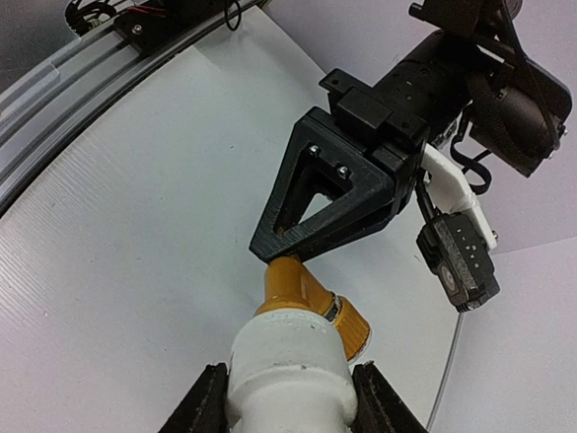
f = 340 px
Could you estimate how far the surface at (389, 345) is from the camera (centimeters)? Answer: 49.6 cm
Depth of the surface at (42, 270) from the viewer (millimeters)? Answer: 263 mm
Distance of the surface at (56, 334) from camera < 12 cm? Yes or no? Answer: no
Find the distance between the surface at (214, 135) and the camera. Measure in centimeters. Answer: 40.8 cm
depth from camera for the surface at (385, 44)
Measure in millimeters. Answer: 496 mm
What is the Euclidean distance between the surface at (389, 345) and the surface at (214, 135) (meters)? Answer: 0.404 m
